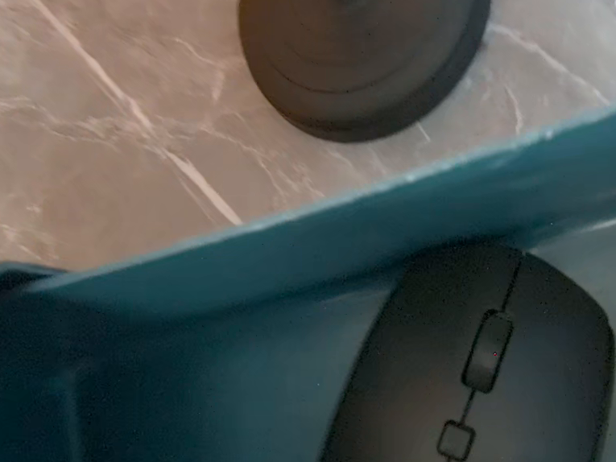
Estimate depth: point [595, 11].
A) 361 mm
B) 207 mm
B
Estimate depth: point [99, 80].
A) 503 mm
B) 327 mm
B
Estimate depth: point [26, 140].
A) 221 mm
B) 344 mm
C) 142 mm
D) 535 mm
B
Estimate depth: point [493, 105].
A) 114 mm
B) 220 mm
B
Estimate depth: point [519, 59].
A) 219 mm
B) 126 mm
A
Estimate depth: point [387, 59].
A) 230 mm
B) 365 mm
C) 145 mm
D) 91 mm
A
